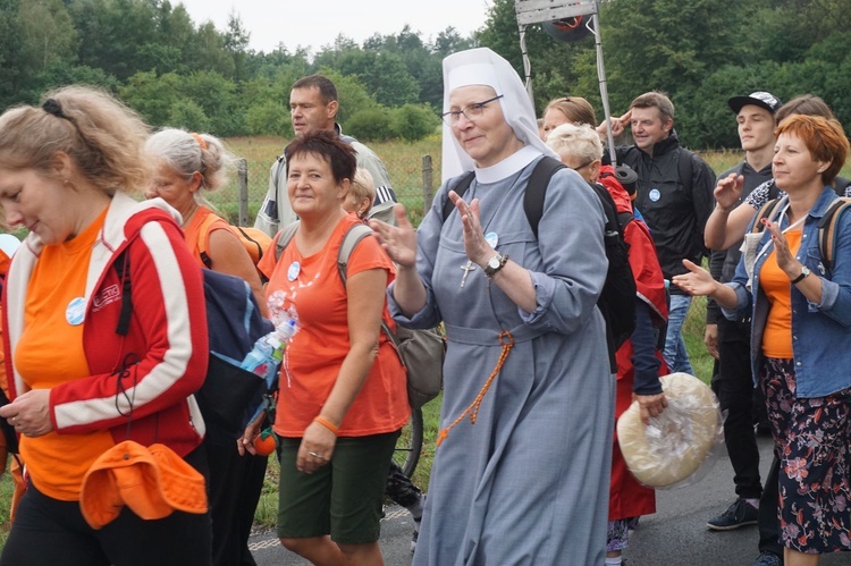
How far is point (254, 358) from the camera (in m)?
3.406
